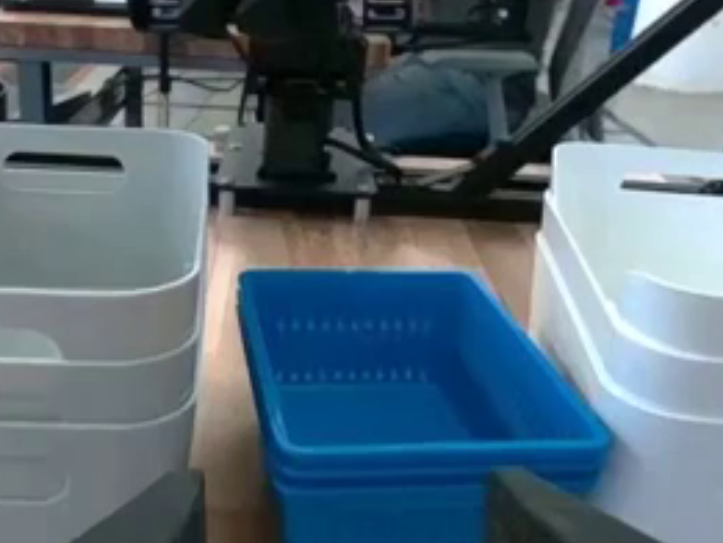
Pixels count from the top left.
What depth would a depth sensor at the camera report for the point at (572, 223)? 0.464 m
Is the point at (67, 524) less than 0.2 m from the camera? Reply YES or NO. NO
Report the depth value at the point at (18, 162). 0.418 m
